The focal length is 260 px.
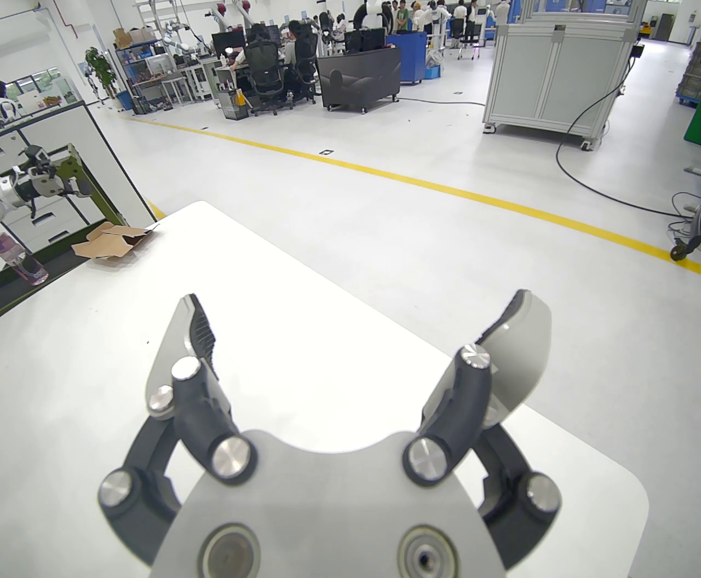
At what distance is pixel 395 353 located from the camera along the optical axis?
357 millimetres

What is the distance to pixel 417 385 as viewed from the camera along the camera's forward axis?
0.323m

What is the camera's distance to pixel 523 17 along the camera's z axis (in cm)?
192.8

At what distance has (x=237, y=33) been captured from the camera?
2.601m

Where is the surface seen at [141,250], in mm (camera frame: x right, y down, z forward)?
(-486, -56, 595)

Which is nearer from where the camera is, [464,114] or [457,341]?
[457,341]

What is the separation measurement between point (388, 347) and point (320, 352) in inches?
3.79

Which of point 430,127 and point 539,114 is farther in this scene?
point 430,127

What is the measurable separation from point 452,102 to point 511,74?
126.2cm

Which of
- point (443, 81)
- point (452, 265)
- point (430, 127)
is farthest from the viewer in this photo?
point (443, 81)

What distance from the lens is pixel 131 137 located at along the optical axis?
2.699 m

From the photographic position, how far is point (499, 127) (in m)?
2.622

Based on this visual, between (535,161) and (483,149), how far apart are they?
0.441m

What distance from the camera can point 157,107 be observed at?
3131 mm

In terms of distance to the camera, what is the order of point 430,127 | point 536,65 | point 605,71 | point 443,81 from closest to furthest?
point 605,71 < point 536,65 < point 430,127 < point 443,81

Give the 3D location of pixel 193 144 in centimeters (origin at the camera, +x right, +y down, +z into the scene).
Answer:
(-155.0, -130.8, 253.9)

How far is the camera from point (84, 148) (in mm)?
1096

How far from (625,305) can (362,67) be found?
3153 mm

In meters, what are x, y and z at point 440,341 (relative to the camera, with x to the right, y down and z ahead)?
(0.368, 0.265, 1.027)

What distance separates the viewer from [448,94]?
138.24 inches

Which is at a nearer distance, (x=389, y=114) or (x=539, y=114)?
(x=539, y=114)

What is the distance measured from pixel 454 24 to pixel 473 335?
242.74 inches

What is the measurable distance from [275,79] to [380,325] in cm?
321.4
